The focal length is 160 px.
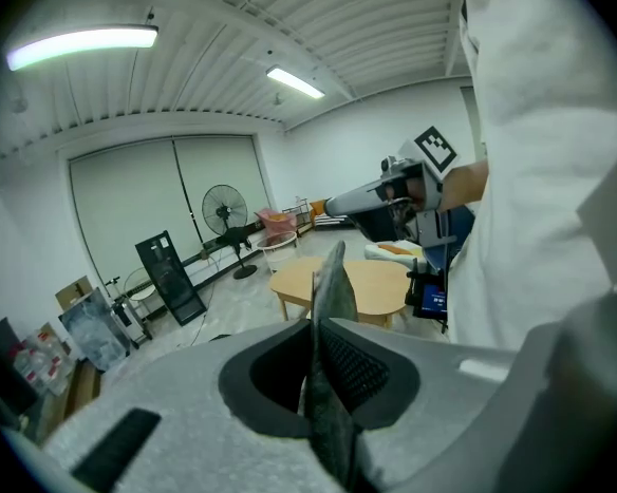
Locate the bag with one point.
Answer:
(334,291)

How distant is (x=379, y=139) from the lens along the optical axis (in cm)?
279.5

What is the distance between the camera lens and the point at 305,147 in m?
3.72

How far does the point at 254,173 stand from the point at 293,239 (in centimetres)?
229.3

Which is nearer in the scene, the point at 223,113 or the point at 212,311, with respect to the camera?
the point at 212,311

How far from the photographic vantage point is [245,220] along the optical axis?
260.8cm

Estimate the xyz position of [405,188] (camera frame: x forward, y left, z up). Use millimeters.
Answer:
(172, -120, 72)

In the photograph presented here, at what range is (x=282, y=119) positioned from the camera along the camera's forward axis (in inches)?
136.33

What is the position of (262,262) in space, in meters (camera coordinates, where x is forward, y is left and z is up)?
(2.894, 0.851, -0.296)

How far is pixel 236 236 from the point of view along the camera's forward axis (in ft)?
9.46

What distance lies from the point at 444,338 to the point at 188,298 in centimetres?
250.0

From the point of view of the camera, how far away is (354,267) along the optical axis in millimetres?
1123

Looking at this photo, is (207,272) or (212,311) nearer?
(212,311)

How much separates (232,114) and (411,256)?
13.050ft

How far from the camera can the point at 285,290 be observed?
42.05 inches

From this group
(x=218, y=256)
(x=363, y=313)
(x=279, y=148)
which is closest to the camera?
(x=363, y=313)

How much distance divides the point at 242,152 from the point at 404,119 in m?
3.54

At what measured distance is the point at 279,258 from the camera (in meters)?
2.35
